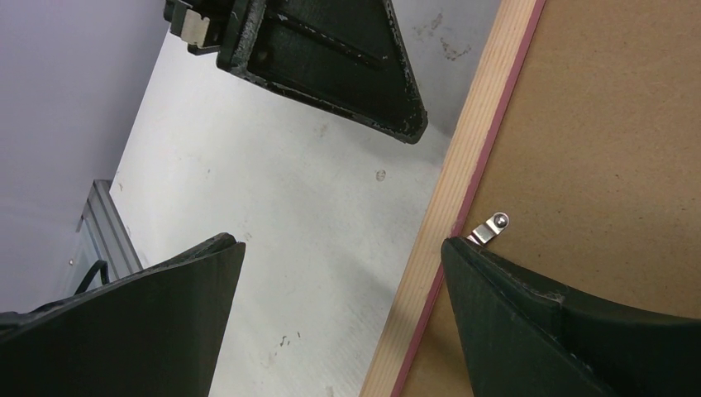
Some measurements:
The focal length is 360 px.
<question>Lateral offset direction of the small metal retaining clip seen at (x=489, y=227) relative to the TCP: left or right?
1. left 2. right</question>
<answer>2. right</answer>
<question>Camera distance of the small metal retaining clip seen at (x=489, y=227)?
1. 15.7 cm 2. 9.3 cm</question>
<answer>1. 15.7 cm</answer>
